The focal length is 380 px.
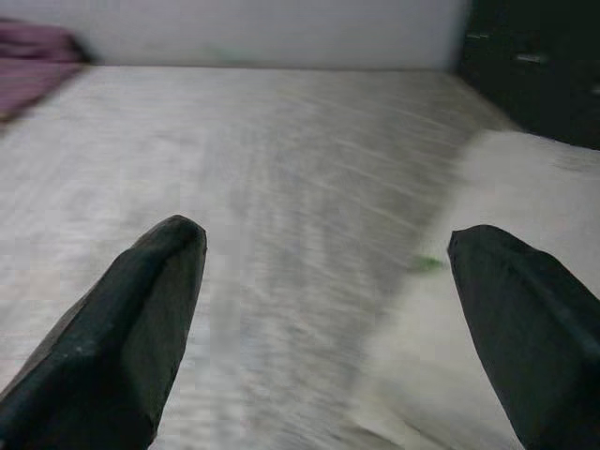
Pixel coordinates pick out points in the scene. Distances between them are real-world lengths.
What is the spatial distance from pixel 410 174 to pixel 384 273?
300 mm

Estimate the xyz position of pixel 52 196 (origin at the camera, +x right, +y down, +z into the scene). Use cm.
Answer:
(-44.2, -4.6, 67.8)

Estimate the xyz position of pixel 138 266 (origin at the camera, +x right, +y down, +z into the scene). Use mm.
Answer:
(-30, 8, 70)

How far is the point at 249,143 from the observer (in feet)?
2.803

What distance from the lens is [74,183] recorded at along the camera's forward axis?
71.2 centimetres

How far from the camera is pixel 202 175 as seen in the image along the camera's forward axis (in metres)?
0.743

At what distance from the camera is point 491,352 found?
3.36 inches

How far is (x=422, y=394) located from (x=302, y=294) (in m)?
0.212

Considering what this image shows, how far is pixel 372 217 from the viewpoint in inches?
26.03

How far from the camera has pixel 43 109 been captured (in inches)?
37.99

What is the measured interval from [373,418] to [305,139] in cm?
63.7

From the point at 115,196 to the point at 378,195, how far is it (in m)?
0.479

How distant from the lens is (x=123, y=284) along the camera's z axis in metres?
0.066

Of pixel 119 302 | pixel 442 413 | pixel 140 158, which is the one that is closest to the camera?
pixel 119 302

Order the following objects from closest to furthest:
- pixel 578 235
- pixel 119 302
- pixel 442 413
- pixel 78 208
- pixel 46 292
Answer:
pixel 119 302, pixel 442 413, pixel 578 235, pixel 46 292, pixel 78 208

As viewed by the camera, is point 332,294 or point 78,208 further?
point 78,208

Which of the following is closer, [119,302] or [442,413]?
[119,302]

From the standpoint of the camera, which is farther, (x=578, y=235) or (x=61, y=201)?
(x=61, y=201)

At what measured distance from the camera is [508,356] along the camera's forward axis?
78 millimetres

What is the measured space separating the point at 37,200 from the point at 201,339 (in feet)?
1.454

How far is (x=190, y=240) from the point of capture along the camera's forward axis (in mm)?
90

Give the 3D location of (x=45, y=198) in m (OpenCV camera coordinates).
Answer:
(-0.452, -0.042, 0.675)
